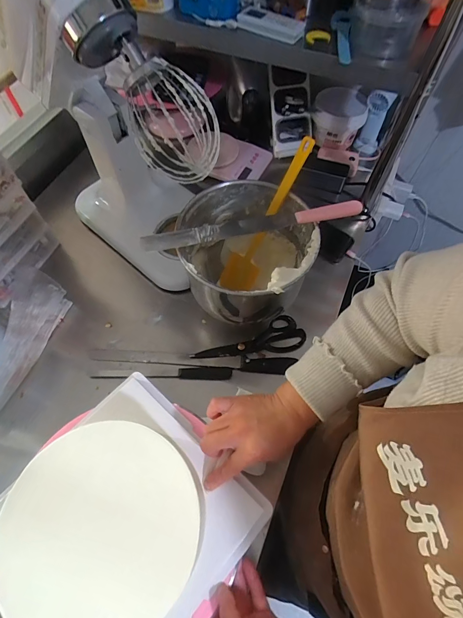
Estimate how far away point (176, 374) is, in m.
0.632
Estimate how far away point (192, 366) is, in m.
0.639
